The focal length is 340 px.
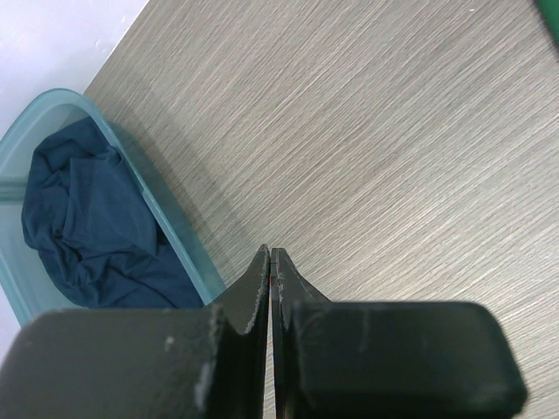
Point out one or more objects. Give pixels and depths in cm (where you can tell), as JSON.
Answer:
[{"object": "plastic tub", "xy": [166, 209]}, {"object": "navy shirt", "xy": [87, 227], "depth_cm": 38.6}]

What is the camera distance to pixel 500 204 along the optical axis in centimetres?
27.0

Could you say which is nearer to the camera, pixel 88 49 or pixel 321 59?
pixel 321 59

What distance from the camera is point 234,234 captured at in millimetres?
366

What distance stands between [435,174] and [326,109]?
113mm

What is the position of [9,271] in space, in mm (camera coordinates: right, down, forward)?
(-329, 73, 412)

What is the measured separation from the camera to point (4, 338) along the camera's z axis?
0.384 metres

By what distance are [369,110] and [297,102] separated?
70 mm

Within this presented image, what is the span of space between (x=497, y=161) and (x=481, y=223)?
51 millimetres

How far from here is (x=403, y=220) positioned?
0.983 ft

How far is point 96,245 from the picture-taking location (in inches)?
15.25

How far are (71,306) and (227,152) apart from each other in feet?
0.942

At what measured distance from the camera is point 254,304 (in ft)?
0.281

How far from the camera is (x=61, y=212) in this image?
1.310 feet

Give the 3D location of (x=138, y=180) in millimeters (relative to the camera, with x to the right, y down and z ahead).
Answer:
(-128, -28, 309)

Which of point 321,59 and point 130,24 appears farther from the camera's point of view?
point 130,24

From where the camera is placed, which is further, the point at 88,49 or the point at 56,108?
the point at 88,49

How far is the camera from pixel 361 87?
12.04 inches
